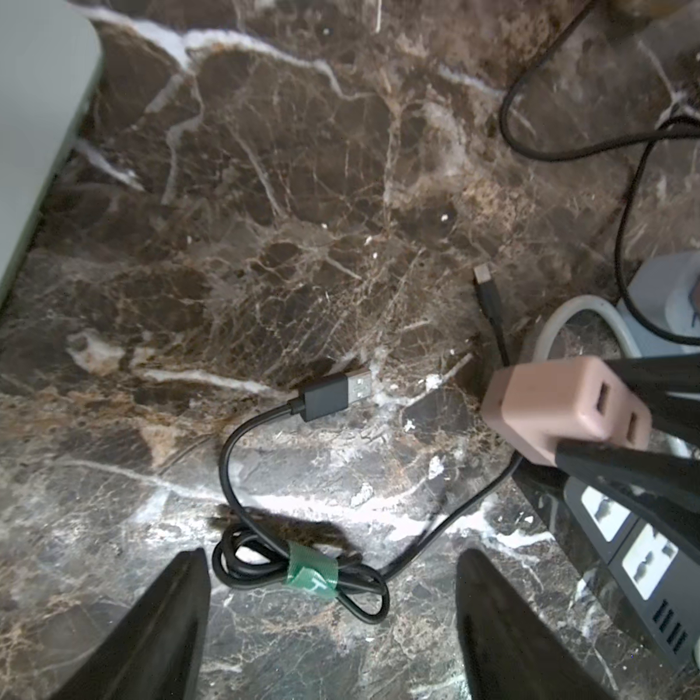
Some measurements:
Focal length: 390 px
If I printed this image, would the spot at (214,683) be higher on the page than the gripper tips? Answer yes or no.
no
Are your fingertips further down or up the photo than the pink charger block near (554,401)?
down
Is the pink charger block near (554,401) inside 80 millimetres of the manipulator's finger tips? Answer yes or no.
no
